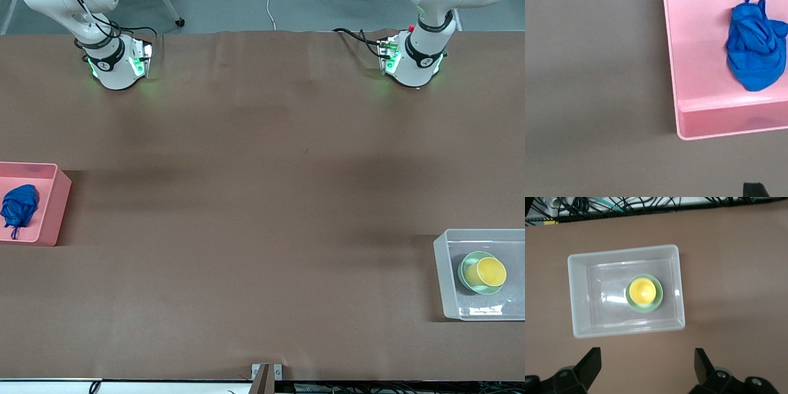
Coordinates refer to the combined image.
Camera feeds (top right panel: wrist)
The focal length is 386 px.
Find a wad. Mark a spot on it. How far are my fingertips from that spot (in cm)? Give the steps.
Where the fingertips would meet: pixel (630, 191), depth ≈ 16.4 cm
Wad: pixel (757, 51), depth ≈ 59.2 cm
Ahead = object depth - fingertip depth = 59.2 - 16.4 = 42.8 cm
Right of the fingertips ≈ 16.8 cm
Down from the fingertips ≈ -6.0 cm
Total distance = √(ahead² + right² + down²) = √(42.8² + 16.8² + (-6.0)²) = 46.4 cm
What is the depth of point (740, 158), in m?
0.657
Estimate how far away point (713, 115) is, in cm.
62.0
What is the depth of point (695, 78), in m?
0.635
